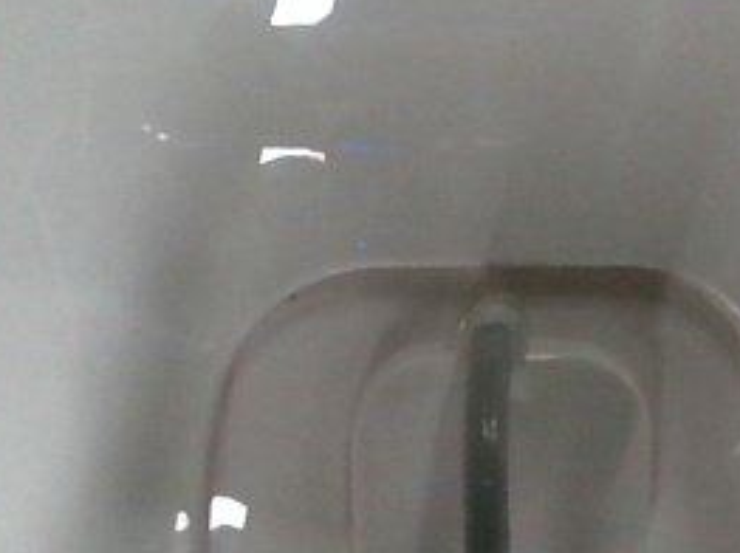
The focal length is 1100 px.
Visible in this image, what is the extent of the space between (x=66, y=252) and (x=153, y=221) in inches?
0.61

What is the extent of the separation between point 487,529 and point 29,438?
0.280ft

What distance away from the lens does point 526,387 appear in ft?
0.66

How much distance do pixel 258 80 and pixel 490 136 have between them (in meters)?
0.04

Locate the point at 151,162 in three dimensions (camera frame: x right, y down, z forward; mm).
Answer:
(-37, -20, 201)

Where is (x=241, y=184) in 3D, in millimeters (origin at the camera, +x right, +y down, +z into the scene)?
(-22, -16, 203)

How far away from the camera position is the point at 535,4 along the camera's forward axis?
191 millimetres

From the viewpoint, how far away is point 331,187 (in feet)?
0.67

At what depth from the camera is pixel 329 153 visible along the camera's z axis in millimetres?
202

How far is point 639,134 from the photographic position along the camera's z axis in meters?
0.20

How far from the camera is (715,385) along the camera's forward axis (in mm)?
203

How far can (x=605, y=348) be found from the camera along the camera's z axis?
0.20 metres

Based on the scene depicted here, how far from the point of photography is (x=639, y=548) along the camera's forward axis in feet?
0.67

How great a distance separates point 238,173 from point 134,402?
4.6 centimetres

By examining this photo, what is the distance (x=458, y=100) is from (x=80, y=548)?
0.346 feet

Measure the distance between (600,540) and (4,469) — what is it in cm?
10.7

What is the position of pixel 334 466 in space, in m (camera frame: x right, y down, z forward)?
(-0.006, 0.036, 0.207)

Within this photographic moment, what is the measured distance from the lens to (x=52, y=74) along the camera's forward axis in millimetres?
195
